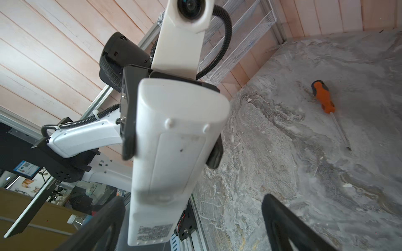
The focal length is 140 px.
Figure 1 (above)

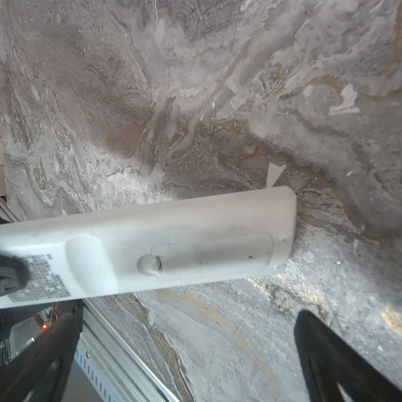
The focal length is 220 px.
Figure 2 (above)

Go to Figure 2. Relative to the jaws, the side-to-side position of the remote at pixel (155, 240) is thirteen millimetres left.
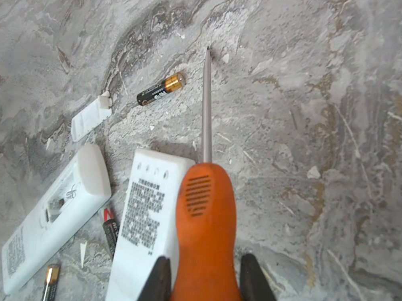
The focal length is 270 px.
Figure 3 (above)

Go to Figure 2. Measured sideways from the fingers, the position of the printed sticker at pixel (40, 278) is seventy-three millimetres left.
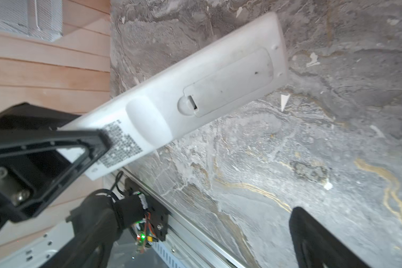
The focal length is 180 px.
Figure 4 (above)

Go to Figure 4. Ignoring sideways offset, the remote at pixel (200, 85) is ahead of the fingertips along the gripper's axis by fifty-three millimetres.
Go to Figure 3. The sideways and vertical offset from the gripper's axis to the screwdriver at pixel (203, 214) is two millimetres right and twenty-four millimetres up.
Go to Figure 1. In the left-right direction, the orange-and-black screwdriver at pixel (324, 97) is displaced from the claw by three hundred forty-five millimetres right.
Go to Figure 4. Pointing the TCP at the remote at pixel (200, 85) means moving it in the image up.
